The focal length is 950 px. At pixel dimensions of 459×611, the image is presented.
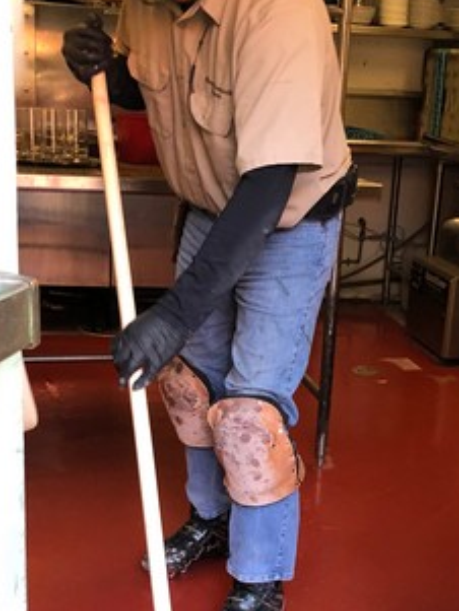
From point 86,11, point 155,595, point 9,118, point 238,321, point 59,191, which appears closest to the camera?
point 9,118

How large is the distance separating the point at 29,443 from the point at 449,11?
3.65m

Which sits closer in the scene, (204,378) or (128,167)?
(204,378)

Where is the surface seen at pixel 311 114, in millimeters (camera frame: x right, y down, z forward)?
(150, -342, 1771)

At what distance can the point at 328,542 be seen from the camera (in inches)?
102

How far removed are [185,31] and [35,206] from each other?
1.52m

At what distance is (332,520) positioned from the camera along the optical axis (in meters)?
2.73

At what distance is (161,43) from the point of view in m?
2.07

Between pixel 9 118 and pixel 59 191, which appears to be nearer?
pixel 9 118

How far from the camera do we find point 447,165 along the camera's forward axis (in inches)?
203

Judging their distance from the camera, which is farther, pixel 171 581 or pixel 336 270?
pixel 336 270

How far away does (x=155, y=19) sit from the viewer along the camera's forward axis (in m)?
2.10

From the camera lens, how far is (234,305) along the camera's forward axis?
2192 millimetres

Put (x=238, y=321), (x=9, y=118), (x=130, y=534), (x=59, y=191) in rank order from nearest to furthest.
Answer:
(x=9, y=118) → (x=238, y=321) → (x=130, y=534) → (x=59, y=191)

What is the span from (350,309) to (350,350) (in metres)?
0.85

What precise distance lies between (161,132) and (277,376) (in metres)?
0.59

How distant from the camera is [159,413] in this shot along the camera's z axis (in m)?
3.56

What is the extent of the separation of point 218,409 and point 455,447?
1.56m

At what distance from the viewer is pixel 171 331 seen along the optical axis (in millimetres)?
1752

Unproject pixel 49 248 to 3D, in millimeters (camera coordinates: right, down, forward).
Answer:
(-632, -195, 3432)

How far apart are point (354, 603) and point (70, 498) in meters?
0.95

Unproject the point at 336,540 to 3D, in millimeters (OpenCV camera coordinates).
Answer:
(298, 657, 2606)

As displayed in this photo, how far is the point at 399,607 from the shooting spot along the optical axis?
226cm
